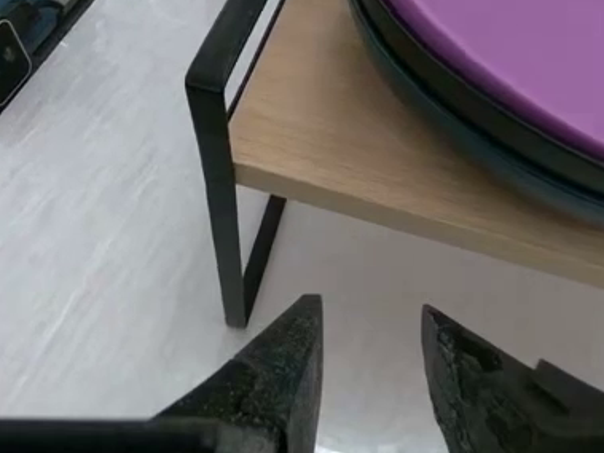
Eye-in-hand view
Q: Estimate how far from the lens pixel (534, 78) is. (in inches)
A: 6.3 inches
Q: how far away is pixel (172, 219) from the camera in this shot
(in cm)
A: 30.9 centimeters
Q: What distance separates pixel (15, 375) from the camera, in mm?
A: 256 millimeters
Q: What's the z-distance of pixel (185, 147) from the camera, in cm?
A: 33.6 centimeters
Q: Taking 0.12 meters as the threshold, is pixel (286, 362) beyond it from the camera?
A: no
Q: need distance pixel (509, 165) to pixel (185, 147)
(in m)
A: 0.240 meters
